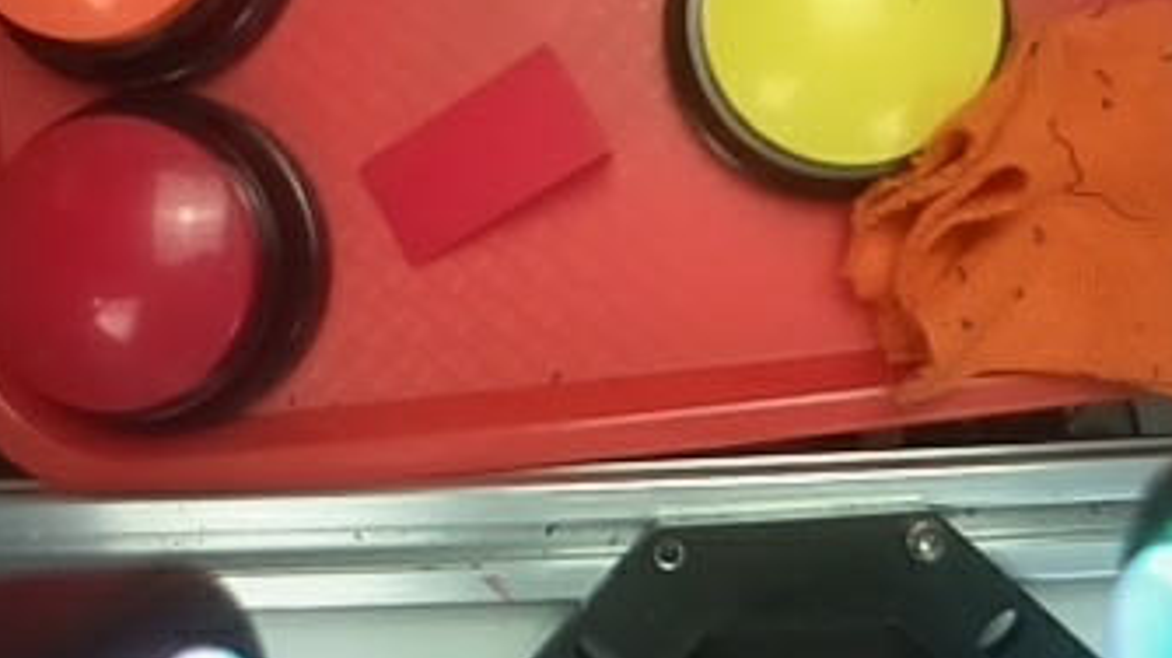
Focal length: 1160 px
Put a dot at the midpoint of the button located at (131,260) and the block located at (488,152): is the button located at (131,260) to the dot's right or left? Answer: left
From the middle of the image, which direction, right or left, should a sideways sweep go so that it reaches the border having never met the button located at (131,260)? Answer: right
